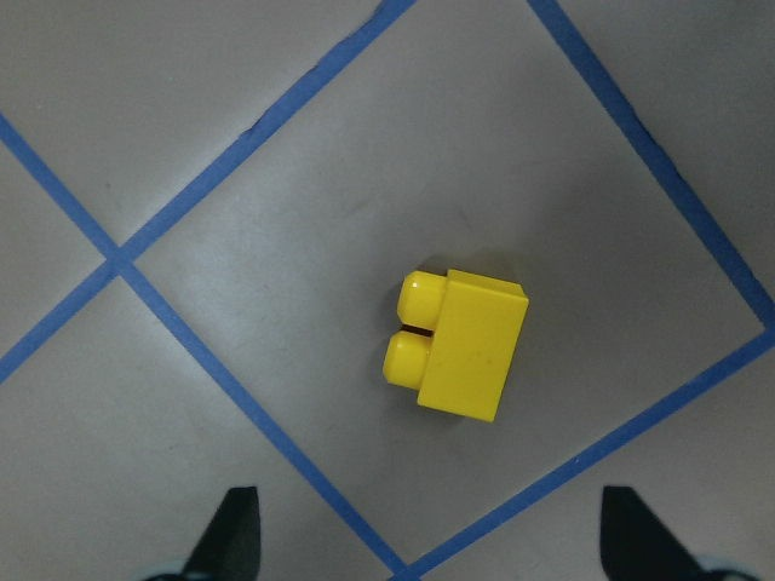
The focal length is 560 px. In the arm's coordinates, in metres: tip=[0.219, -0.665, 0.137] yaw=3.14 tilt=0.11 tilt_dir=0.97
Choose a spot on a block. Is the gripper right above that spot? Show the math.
Block: at (451, 354)
Going straight down, the gripper lands at: (432, 369)
Offset right in the picture ≈ 0.008 m
Offset up in the picture ≈ 0.008 m
Picture right, in the arm's axes = (cos(yaw), sin(yaw)) = (cos(3.14), sin(3.14)) = (-1.000, 0.002)
Picture up, in the arm's axes = (-sin(yaw), cos(yaw)) = (-0.002, -1.000)
Move = offset right × picture right + offset up × picture up = 0.008 × (-1.000, 0.002) + 0.008 × (-0.002, -1.000) = (-0.008, -0.008) m
Target = tip + move = (0.219, -0.665) + (-0.008, -0.008) = (0.211, -0.673) m
Length of the move = √((-0.008)² + (-0.008)²) = 0.011 m
Lined up (within 0.02 m)? 0.011 < 0.02, so yes
